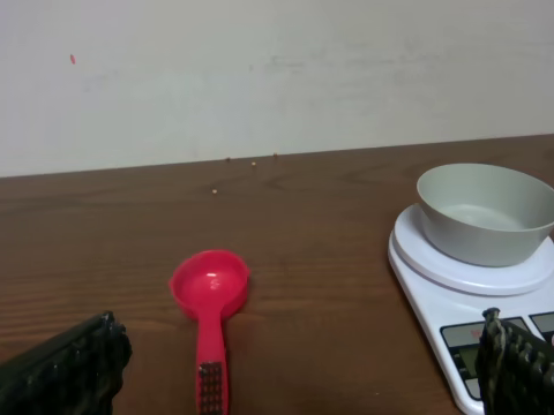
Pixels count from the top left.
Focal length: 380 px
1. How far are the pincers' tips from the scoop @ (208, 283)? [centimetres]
26 cm
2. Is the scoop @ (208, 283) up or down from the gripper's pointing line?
down
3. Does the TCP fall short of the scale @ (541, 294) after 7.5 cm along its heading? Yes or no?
yes
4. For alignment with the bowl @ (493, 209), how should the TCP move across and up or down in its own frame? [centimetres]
19 cm right; 9 cm down
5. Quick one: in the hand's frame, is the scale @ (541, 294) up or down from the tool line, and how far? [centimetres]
12 cm down
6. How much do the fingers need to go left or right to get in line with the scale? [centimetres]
19 cm right
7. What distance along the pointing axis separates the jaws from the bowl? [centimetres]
27 cm
